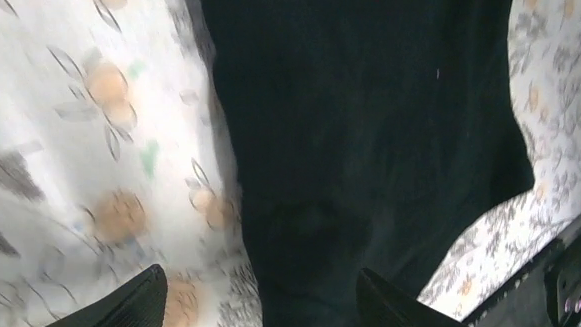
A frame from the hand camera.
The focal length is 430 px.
Of the flowery table cover near [38, 161] and the black cloth near [362, 60], the manipulator's fingertips sit nearer to the flowery table cover.
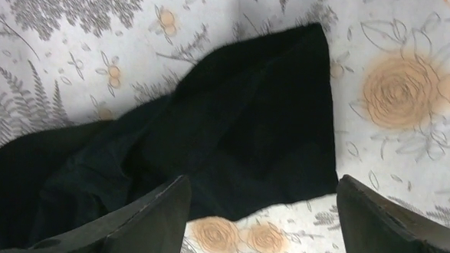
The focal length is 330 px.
Of the flowery table cover near [77, 31] and the black cloth near [237, 132], the manipulator's fingertips sit nearer to the black cloth.
